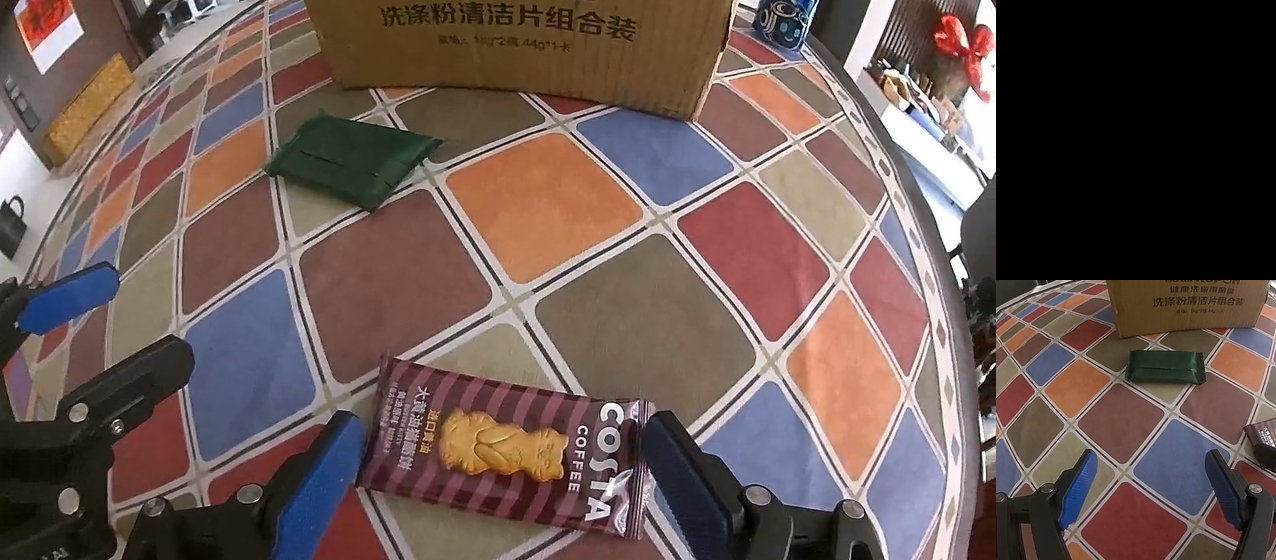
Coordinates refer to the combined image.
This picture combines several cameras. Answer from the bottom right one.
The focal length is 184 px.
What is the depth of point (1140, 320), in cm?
22.6
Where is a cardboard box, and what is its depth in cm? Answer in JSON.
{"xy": [1187, 283], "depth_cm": 18.6}
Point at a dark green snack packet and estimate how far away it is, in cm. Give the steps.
Pixel: (1165, 369)
Edges: (1126, 365), (1204, 368)
Size in pixels = √((1204 − 1126)² + (368 − 365)²) = 78 px
True size ≈ 8.9 cm
Depth = focal length × true size ÷ size in pixels = 184 × 8.9 ÷ 78 = 21.0 cm
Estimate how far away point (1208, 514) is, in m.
0.126
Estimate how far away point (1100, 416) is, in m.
0.183
